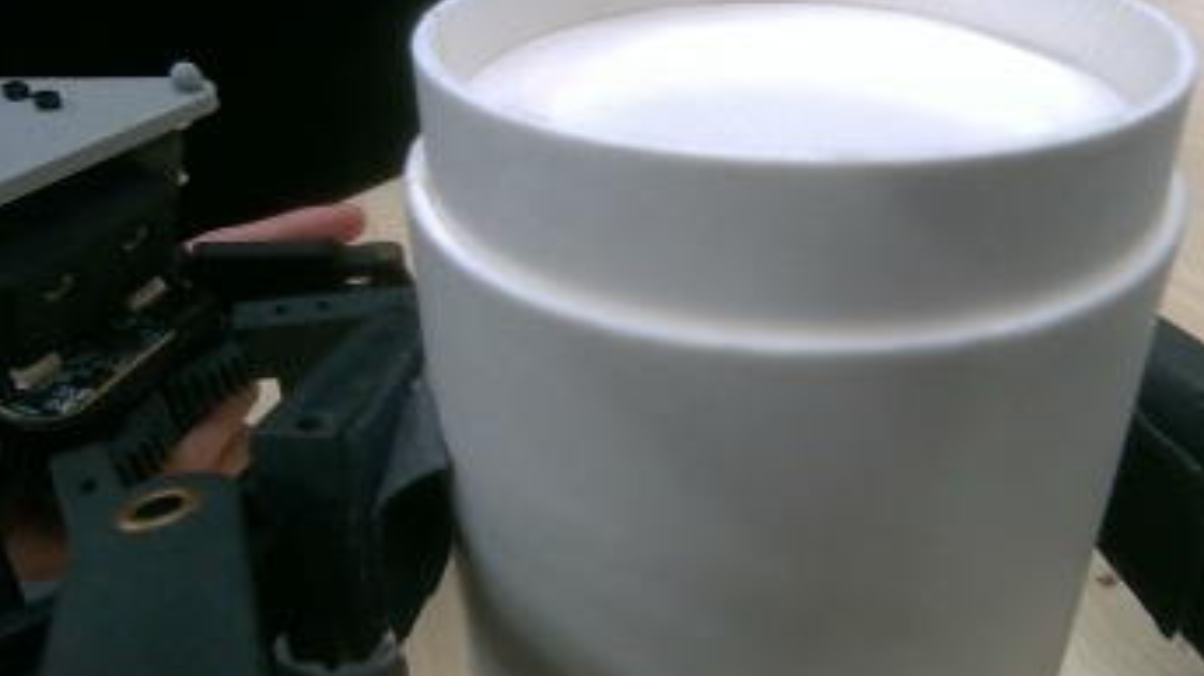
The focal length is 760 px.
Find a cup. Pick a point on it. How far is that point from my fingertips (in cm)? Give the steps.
Where the fingertips would meet: pixel (740, 331), depth ≈ 11.2 cm
Cup: pixel (792, 187), depth ≈ 4.2 cm
Ahead = object depth - fingertip depth = 4.2 - 11.2 = -7.0 cm
Right of the fingertips ≈ -0.3 cm
Down from the fingertips ≈ -1.3 cm
Distance = sqrt(ahead^2 + right^2 + down^2) = sqrt((-7.0)^2 + (-0.3)^2 + (-1.3)^2) = 7.1 cm
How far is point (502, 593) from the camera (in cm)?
6.8
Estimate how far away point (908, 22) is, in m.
0.086
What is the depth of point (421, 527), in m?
0.071
